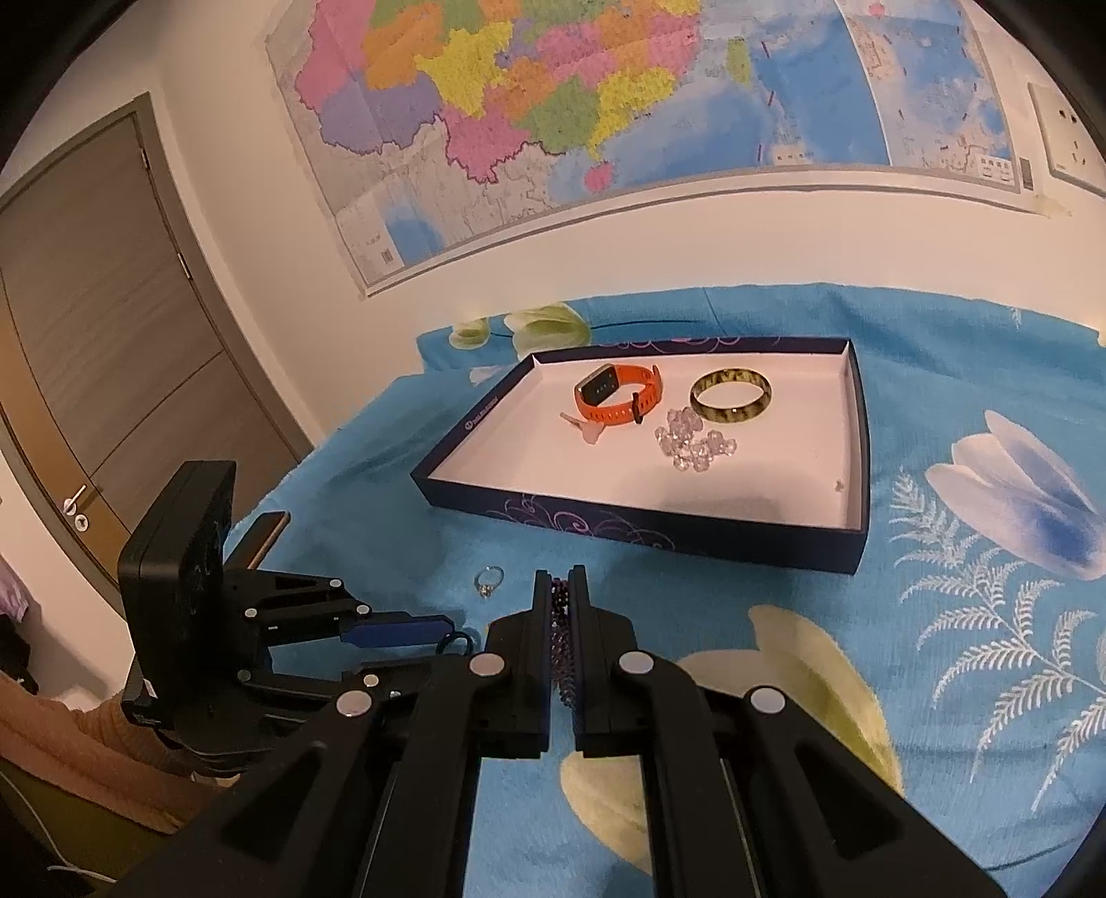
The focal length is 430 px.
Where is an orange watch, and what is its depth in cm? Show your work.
Pixel: (601, 385)
Endpoints: (574, 394), (661, 394)
Size in the image = 661 - 574 = 87 px
Actual size ≈ 6.9 cm
Depth = focal length * actual size / size in the image = 430 * 6.9 / 87 = 34.1 cm
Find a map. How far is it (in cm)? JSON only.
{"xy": [447, 123], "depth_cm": 35.9}
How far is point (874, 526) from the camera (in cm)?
17.2
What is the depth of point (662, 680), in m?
0.072
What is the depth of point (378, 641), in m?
0.195
